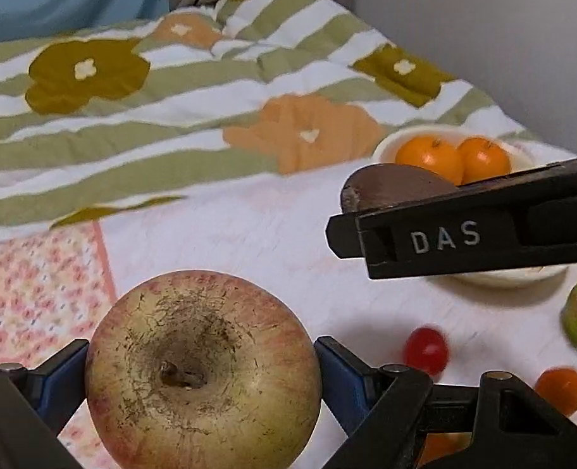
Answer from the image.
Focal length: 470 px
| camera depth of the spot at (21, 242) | 33.6 cm |
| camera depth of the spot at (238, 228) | 36.8 cm |
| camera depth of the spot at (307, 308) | 31.9 cm |
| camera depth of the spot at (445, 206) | 11.6 cm |
